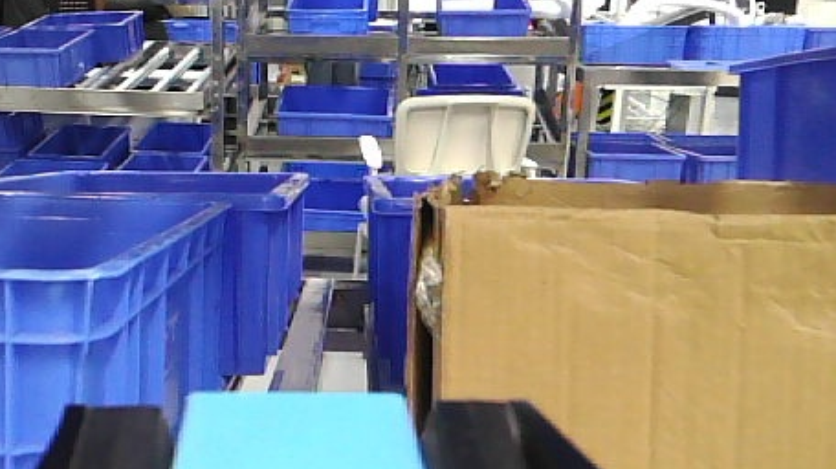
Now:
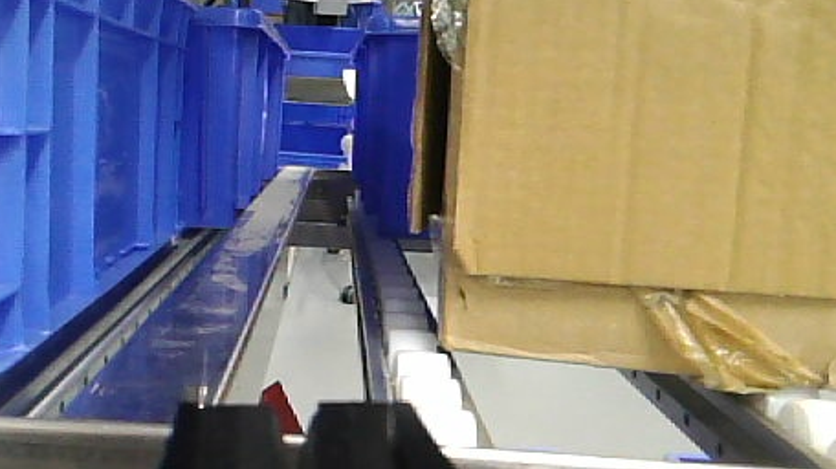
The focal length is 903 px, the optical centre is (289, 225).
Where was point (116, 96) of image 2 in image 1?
[174, 327]
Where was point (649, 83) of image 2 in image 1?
[580, 354]
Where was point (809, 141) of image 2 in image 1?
[700, 400]
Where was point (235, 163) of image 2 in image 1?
[265, 319]
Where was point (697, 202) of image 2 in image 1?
[619, 443]
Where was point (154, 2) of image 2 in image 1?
[201, 233]
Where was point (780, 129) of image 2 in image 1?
[678, 390]
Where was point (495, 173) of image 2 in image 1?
hidden
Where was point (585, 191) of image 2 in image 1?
hidden
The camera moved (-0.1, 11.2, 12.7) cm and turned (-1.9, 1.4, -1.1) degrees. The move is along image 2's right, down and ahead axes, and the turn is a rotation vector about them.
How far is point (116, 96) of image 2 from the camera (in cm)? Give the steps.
Match in image 1: (174, 327)
Lens distortion: small
With the camera's turn undone = (174, 327) rotated by (1.9, -1.4, 1.1) degrees = (150, 295)
Shift in y = 295 - 96 = 199 px
Pixels from centre = 295 - 225 = 70 px
Depth = (focal length * move down - pixels from centre * move ahead) / shift = (903 * 11.2 - 70 * 12.7) / 199 = (10113.6 - 889) / 199 = 9224.6 / 199 = 46.4 cm
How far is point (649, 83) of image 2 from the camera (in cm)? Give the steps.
Match in image 1: (580, 354)
Lens distortion: small
With the camera's turn undone = (580, 354) rotated by (1.9, -1.4, 1.1) degrees = (552, 328)
Shift in y = 328 - 83 = 245 px
Pixels from centre = 328 - 225 = 103 px
Depth = (focal length * move down - pixels from centre * move ahead) / shift = (903 * 11.2 - 103 * 12.7) / 245 = (10113.6 - 1308.1) / 245 = 8805.5 / 245 = 35.9 cm
